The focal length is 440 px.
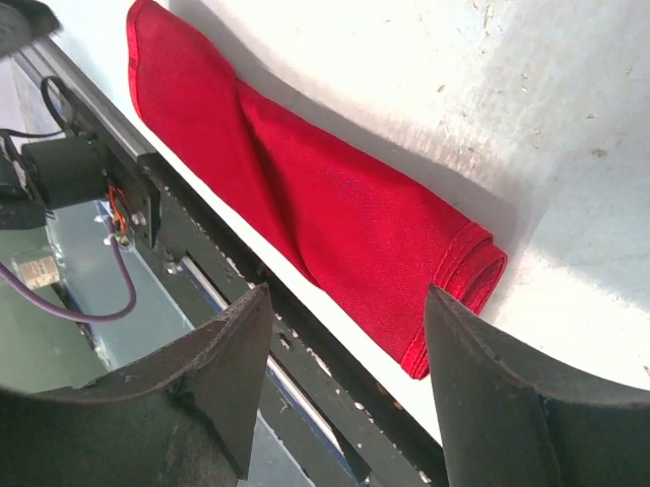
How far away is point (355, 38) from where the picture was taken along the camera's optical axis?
0.600 ft

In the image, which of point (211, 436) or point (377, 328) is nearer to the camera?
point (211, 436)

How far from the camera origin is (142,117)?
296mm

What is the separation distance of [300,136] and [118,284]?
1.532 ft

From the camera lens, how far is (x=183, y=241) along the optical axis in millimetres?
383

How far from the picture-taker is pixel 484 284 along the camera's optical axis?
161mm

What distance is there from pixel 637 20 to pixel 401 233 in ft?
0.334

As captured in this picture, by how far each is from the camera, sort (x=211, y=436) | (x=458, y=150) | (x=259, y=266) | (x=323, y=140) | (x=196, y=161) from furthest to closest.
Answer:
1. (x=259, y=266)
2. (x=196, y=161)
3. (x=323, y=140)
4. (x=458, y=150)
5. (x=211, y=436)

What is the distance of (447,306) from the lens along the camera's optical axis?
11.8cm

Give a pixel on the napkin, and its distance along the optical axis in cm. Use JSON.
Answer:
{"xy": [324, 203], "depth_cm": 20.9}

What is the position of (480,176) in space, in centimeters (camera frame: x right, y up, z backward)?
(5.9, 2.5, -16.1)

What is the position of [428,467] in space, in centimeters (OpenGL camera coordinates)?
(5.8, -12.7, -24.3)

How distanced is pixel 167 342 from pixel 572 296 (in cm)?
45.1

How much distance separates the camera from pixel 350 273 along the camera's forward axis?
0.209 m

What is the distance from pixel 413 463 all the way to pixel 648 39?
22.8cm

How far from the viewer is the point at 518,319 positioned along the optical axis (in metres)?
0.168

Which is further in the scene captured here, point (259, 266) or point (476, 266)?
point (259, 266)

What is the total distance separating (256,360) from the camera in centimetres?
12.2
